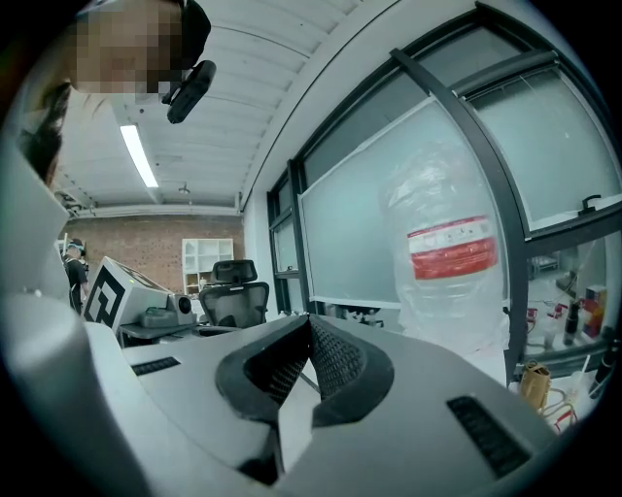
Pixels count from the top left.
How far away does point (324, 204) sit from the point where this was shot?

around 1.39 m

Estimate the true distance between point (224, 220) and point (310, 270).

around 2.47 m

how far away is point (188, 274) from the camera in this shot

around 2.26 m

How far does the camera sit from point (287, 156)?

around 1.74 m

I'd like to know the distance between point (188, 274) and point (362, 189).

around 3.12 m

What's the difference between how far point (224, 220) is and how far point (410, 221) is from the camera?

around 2.70 m

